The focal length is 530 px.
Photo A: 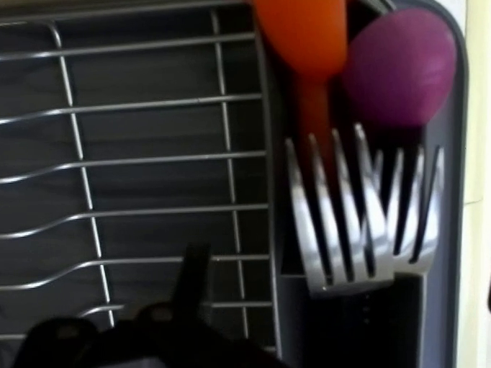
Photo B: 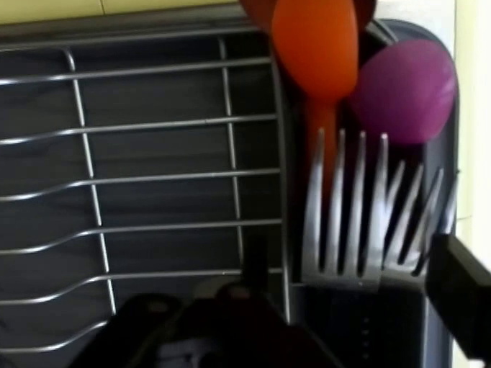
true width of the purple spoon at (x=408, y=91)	3.2 cm
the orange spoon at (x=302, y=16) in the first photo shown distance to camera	14.8 cm
